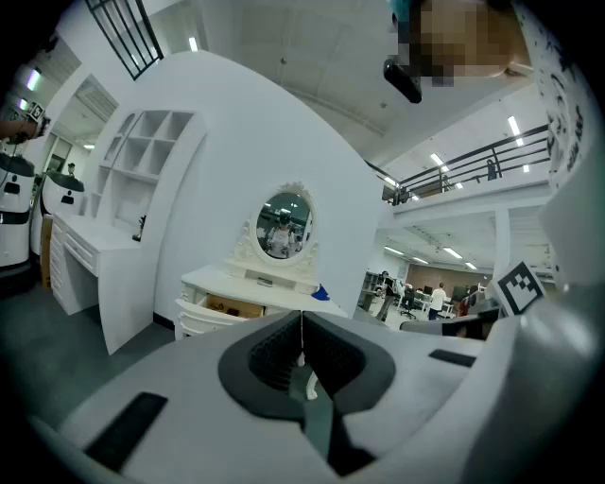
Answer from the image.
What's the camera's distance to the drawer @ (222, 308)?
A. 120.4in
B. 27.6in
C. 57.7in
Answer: B. 27.6in
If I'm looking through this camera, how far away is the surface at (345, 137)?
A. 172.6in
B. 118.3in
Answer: A. 172.6in
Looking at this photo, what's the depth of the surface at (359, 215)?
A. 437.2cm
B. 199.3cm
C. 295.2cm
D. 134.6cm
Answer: D. 134.6cm
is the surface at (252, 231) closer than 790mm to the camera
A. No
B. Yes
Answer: A. No
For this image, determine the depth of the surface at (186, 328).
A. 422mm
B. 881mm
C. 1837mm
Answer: A. 422mm
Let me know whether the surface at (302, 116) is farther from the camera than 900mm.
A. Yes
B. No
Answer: A. Yes
